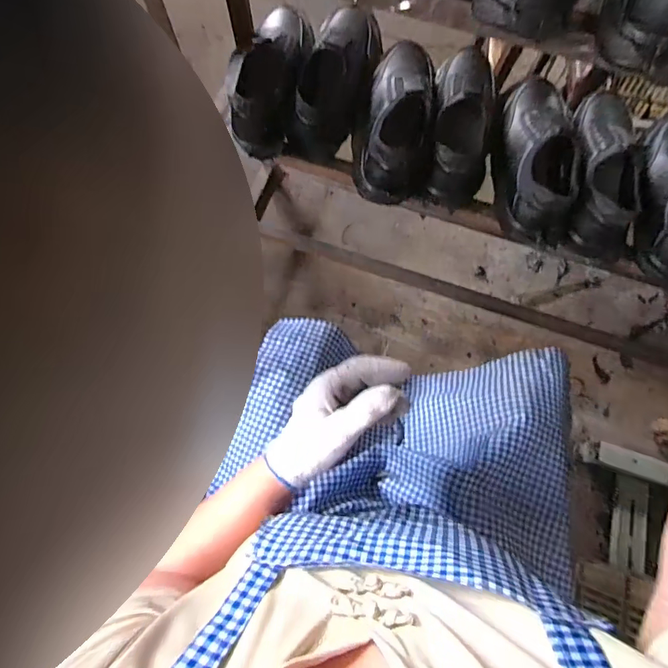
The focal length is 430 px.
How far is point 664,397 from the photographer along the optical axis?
43.32 inches

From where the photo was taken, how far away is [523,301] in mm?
1243

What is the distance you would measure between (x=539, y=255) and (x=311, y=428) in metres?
1.106

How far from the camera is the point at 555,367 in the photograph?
65.2 centimetres

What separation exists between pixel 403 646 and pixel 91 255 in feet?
1.999

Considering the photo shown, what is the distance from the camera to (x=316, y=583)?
0.302 meters

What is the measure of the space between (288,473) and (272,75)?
0.595m

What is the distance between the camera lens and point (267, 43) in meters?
0.654

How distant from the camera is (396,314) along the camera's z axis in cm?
119.4

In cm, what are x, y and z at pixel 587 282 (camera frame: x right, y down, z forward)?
(74.6, -15.3, 125.7)

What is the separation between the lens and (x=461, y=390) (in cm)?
70.2

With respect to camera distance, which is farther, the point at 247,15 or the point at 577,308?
the point at 577,308

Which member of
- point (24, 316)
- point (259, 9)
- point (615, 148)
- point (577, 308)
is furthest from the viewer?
point (577, 308)

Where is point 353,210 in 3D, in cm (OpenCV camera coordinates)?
(5.8, -37.4, 129.5)

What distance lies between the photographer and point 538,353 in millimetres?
671

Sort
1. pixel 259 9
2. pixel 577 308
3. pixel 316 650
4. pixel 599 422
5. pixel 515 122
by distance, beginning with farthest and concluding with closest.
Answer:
pixel 577 308 > pixel 599 422 > pixel 259 9 > pixel 515 122 > pixel 316 650

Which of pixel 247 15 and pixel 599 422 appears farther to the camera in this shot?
pixel 599 422

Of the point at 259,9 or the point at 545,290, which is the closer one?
the point at 259,9

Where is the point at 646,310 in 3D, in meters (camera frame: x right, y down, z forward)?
(0.897, -0.066, 1.223)

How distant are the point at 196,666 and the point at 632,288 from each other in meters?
1.411

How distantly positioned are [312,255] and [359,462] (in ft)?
2.314

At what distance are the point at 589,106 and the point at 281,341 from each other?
0.642 meters

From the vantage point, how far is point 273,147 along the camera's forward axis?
2.228 feet
